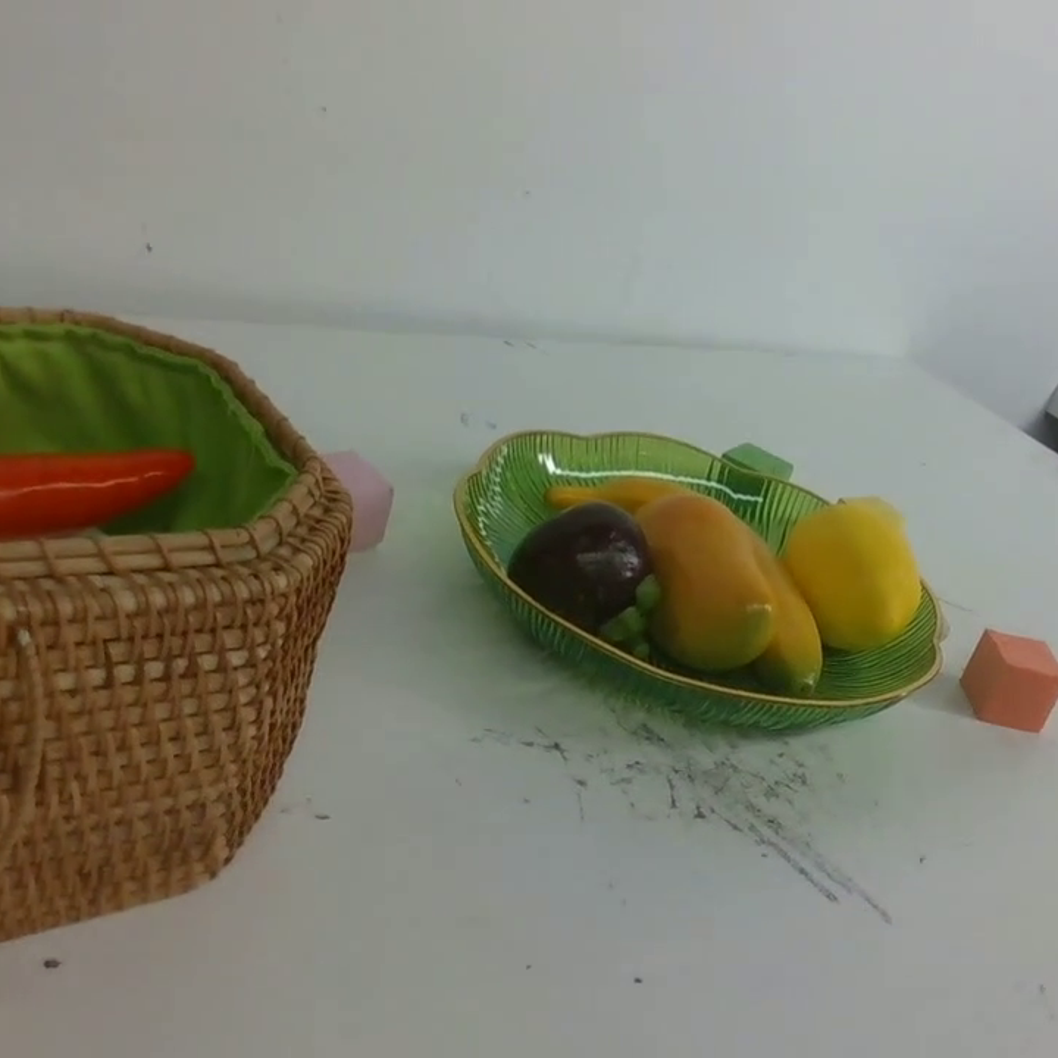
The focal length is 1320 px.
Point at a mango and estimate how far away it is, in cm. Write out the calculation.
Position in the image: (716, 614)
Edges: (659, 587), (765, 575)
Size in the image = √((765 - 659)² + (587 - 575)²) = 107 px
Actual size ≈ 4.7 cm
Depth = focal length · actual size / size in the image = 1320 · 4.7 / 107 = 58.0 cm
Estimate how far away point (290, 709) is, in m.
0.415
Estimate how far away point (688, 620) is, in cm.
58.4
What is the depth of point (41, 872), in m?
0.364
